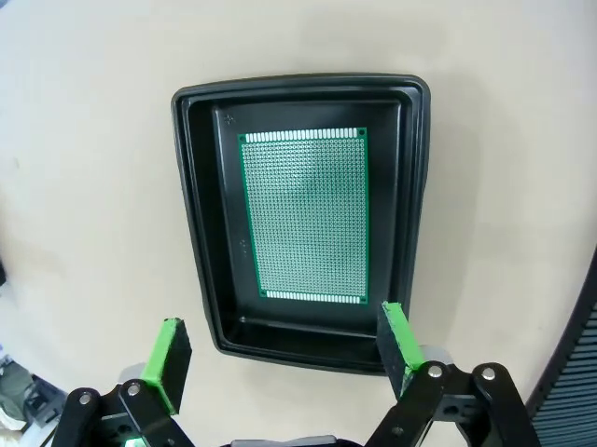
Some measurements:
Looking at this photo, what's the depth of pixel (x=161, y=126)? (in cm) 21.1 cm
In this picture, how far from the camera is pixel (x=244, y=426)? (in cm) 33.1 cm
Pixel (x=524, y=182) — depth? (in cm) 17.3 cm
